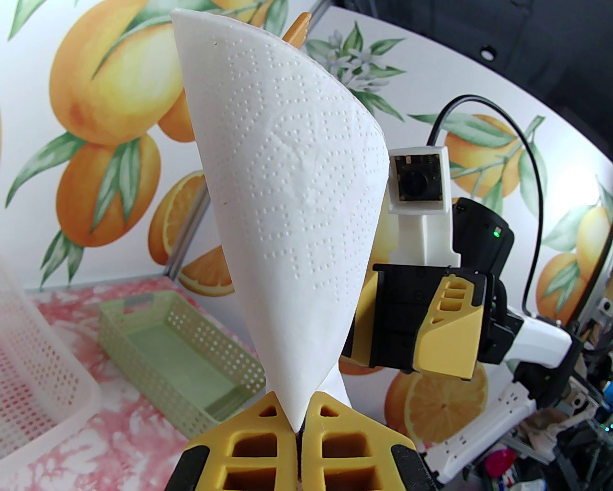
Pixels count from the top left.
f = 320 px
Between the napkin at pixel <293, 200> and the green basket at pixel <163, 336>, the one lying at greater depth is the green basket.
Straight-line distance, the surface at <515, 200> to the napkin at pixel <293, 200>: 75 centimetres.
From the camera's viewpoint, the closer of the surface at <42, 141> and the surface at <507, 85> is the surface at <42, 141>.
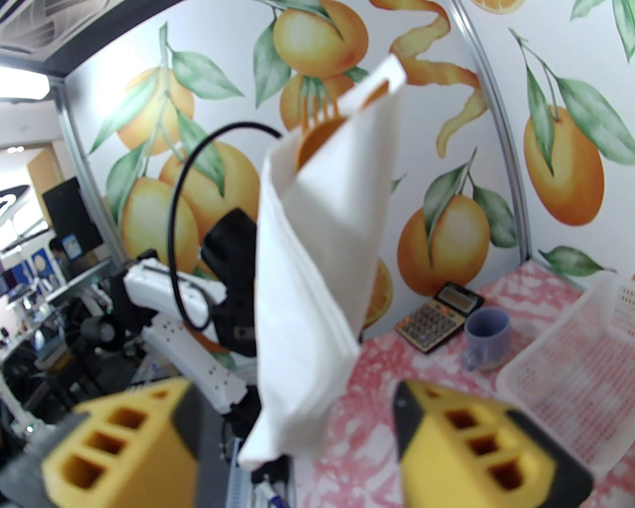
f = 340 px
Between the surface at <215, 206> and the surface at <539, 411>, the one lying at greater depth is the surface at <215, 206>.
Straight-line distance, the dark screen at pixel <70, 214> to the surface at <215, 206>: 49 centimetres.
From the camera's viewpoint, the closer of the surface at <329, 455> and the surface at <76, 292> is the surface at <329, 455>.
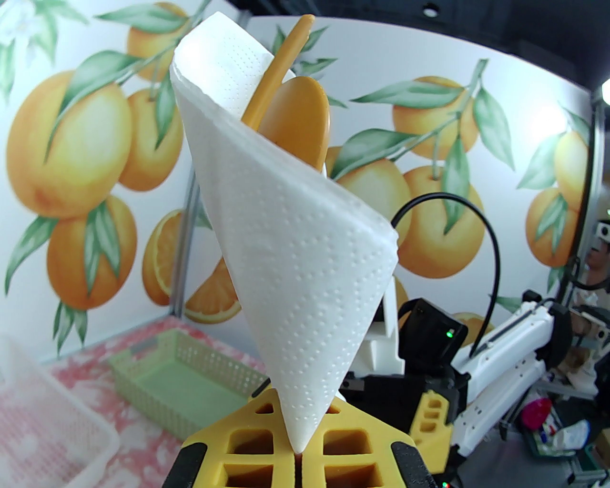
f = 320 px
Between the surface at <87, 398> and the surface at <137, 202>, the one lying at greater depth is the surface at <137, 202>.
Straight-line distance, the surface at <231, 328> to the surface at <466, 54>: 97 centimetres.
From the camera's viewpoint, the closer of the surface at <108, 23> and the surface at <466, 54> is the surface at <108, 23>.
